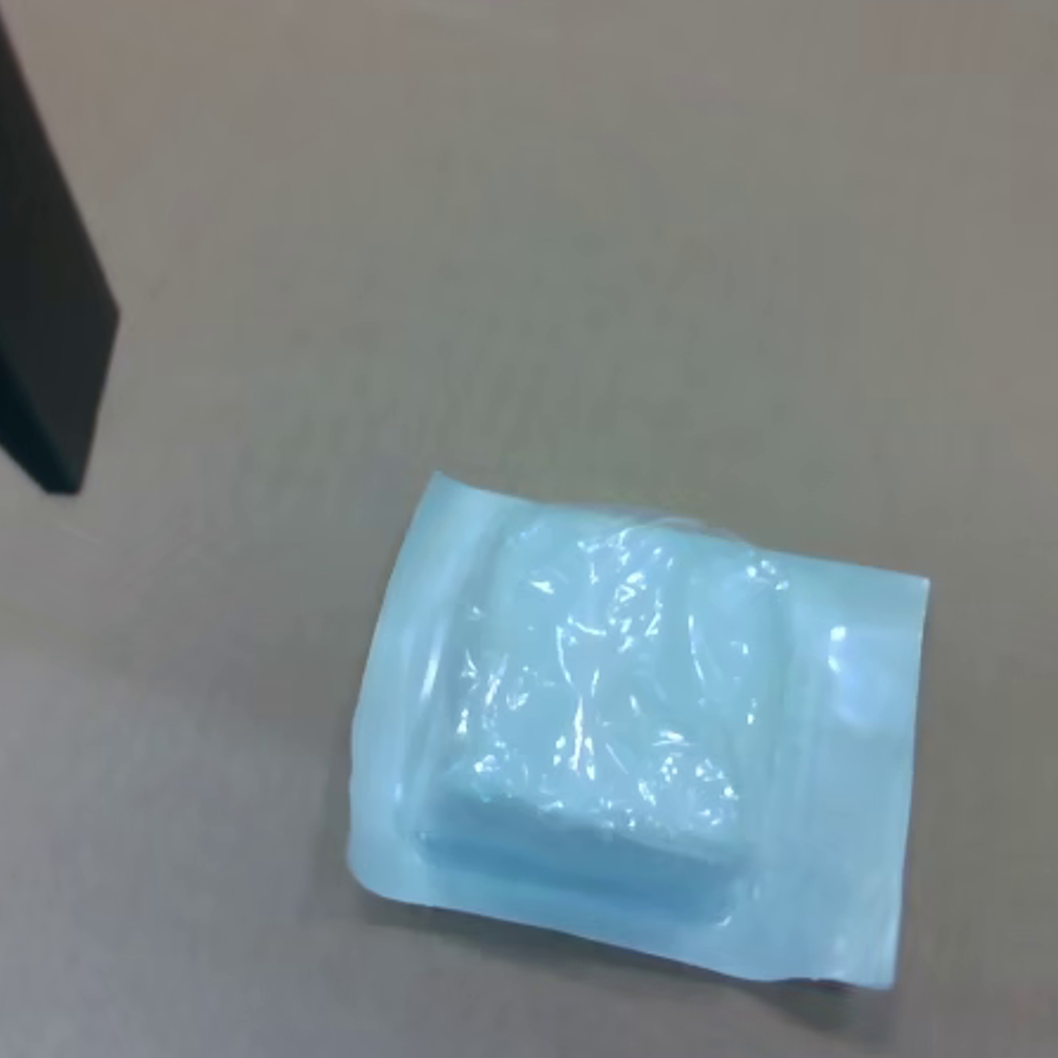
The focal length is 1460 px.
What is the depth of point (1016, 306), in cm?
28.5
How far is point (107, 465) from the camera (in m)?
0.25
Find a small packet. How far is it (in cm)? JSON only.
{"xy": [633, 737], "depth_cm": 20.8}
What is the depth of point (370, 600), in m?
0.24
